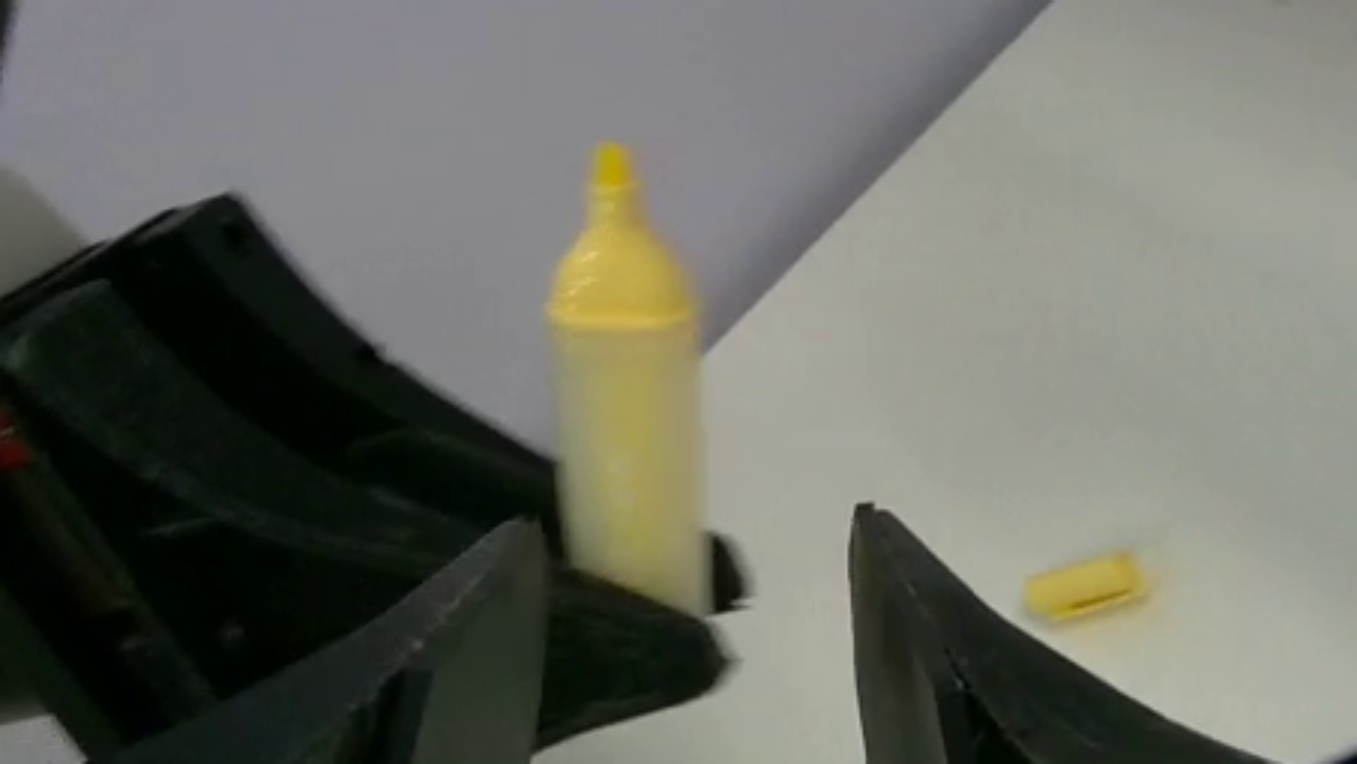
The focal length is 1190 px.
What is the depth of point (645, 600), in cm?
19.6
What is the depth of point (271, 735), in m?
0.081
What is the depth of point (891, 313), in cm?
59.0
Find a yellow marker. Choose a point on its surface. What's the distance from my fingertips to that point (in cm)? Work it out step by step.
Where the fingertips would meet: pixel (698, 539), depth: about 14.9 cm
Yellow marker: pixel (624, 316), depth: about 17.4 cm
Ahead = object depth - fingertip depth = 17.4 - 14.9 = 2.5 cm
Right of the fingertips: about -1.2 cm
Down from the fingertips: about -2.9 cm
Straight-line distance = sqrt(ahead^2 + right^2 + down^2) = sqrt(2.5^2 + (-1.2)^2 + (-2.9)^2) = 4.0 cm
